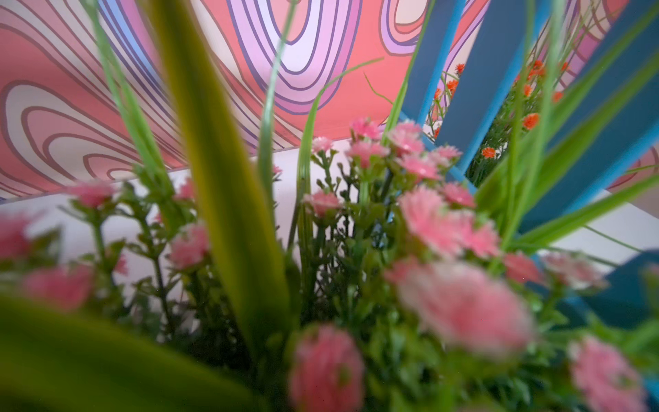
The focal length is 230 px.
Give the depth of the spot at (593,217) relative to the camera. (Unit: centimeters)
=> 6.9 cm
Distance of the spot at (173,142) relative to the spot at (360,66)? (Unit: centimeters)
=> 30.9 cm
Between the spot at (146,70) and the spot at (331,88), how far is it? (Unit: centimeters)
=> 25.0 cm
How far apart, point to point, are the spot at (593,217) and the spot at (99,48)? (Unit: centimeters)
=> 39.8 cm
